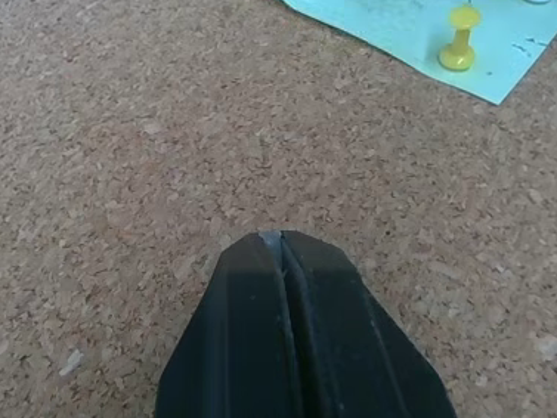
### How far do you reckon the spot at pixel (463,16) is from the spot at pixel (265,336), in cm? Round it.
9

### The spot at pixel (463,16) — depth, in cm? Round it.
13

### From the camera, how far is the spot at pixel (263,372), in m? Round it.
0.07

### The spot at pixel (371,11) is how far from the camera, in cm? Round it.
15

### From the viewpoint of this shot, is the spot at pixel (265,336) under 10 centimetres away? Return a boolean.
True

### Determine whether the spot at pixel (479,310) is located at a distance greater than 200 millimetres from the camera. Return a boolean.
False

